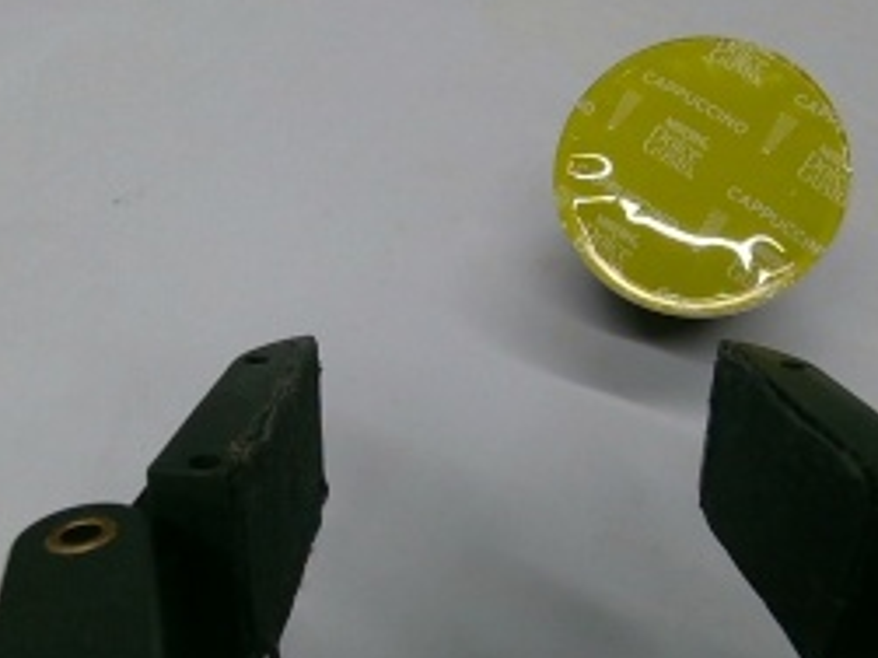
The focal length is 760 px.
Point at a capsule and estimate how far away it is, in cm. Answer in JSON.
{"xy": [701, 169], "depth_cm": 13.8}
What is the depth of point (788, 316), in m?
0.167
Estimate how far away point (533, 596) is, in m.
0.130
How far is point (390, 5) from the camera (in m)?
0.254
